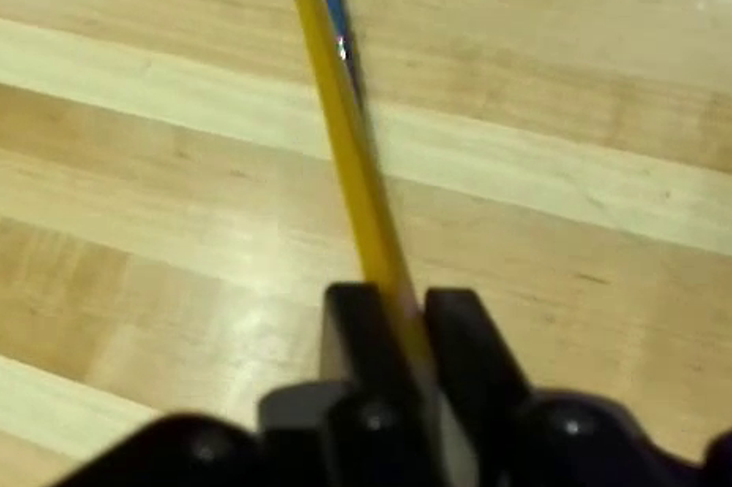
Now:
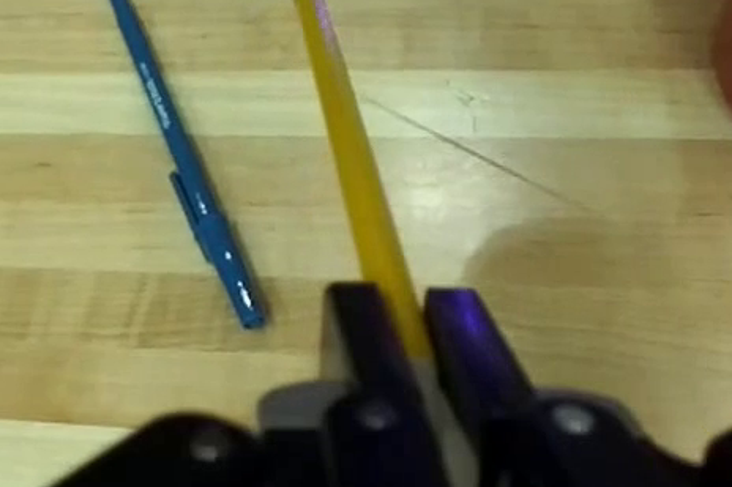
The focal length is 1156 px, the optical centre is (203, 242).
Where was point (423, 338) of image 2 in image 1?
on the gripper
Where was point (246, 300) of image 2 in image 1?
hidden
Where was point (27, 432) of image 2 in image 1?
hidden
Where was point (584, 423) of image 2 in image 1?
on the gripper
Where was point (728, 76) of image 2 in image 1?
out of view
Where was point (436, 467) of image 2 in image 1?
on the gripper
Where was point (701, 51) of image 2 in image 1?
out of view
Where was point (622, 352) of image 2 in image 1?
out of view
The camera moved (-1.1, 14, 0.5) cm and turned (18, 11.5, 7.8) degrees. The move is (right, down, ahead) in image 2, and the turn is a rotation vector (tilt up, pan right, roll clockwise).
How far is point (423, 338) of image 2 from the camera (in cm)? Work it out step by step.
Match in image 1: it moves with the camera, so can't triangulate
Depth by eye ≈ 16.3 cm
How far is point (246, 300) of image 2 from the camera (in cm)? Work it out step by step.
Match in image 1: hidden, so can't triangulate
Depth by eye ≈ 36.3 cm
